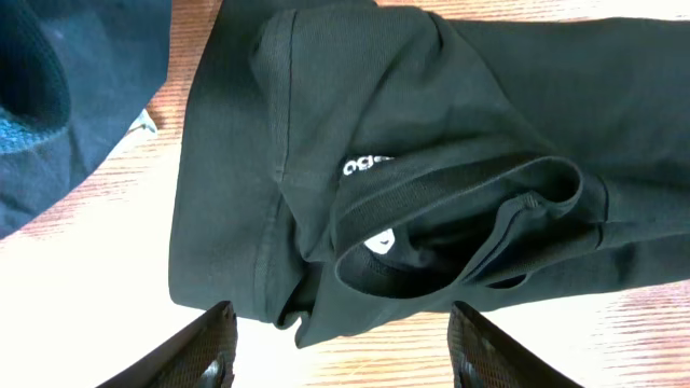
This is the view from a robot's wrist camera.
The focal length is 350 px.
How far off are the gripper fingertips from the dark fabric at x=84, y=47 (inches)? No need to be exact.
Answer:
5
